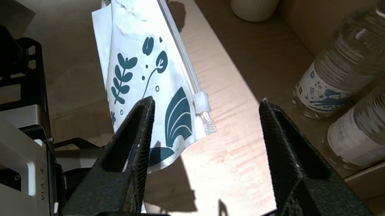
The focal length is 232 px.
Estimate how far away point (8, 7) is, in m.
1.957
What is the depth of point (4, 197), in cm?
31.4
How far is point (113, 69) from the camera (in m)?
0.202
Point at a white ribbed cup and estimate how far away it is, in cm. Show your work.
Location: (255, 0)
Opposite edges: (231, 2), (278, 2)
Size in the image = 278 − 231 = 47 px
Physical size ≈ 9.2 cm
Depth = focal length × physical size / size in the image = 232 × 9.2 / 47 = 45.4 cm
